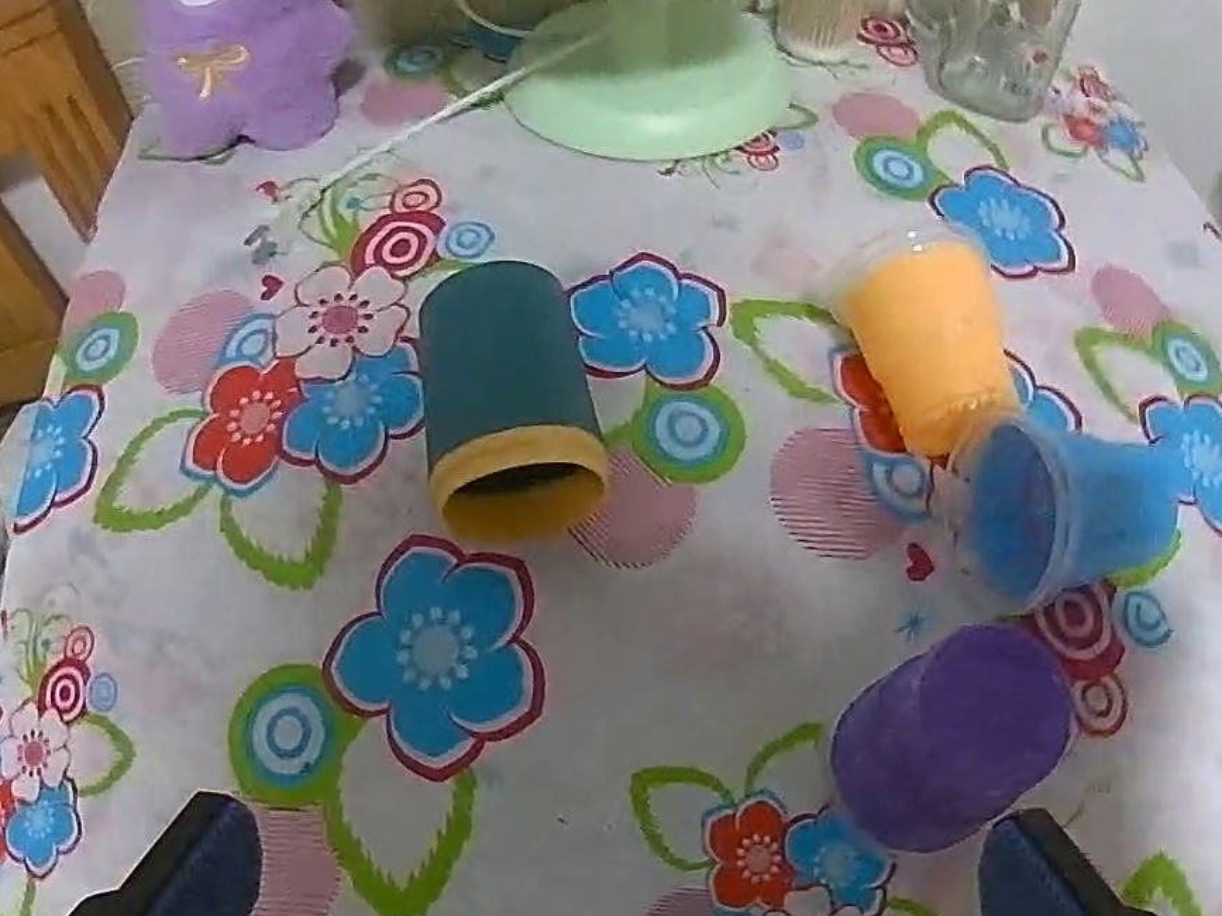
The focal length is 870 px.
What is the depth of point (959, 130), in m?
0.47
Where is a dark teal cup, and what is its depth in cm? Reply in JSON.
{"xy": [505, 420], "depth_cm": 30.6}
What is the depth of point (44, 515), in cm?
36.0
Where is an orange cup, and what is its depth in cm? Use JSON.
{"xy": [932, 347], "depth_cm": 31.9}
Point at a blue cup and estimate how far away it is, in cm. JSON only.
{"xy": [1059, 502], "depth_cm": 27.0}
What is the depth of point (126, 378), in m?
0.39
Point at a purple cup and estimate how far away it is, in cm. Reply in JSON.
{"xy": [953, 741], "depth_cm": 23.0}
